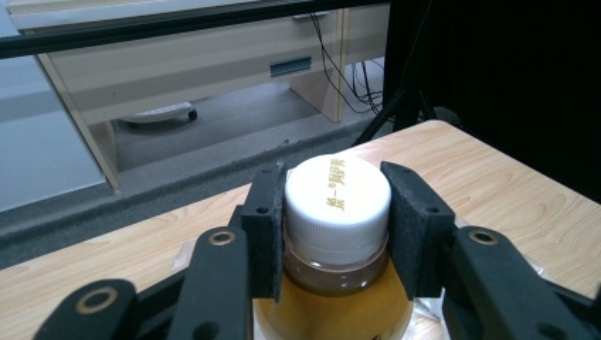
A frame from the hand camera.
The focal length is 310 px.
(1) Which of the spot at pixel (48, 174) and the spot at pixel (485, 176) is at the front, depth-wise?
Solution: The spot at pixel (485, 176)
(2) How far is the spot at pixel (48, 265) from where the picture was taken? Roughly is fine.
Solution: Approximately 354mm
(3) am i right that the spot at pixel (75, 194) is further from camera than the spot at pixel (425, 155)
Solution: Yes
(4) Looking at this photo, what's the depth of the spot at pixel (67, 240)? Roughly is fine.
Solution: Approximately 1162mm
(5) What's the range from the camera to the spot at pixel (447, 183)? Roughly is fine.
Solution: Approximately 448mm
